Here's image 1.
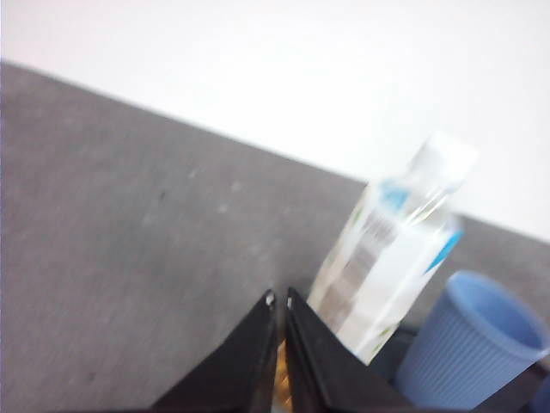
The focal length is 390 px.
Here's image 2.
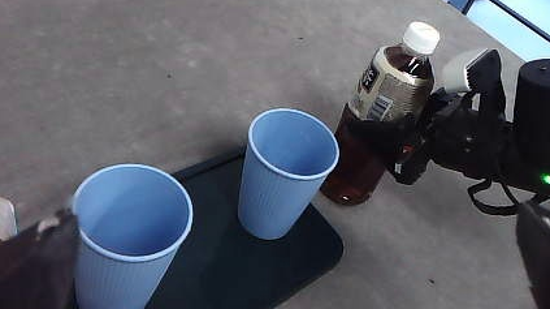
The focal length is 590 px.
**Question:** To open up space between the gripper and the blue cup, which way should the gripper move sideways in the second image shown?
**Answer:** right

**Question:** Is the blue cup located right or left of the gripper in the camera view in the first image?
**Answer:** right

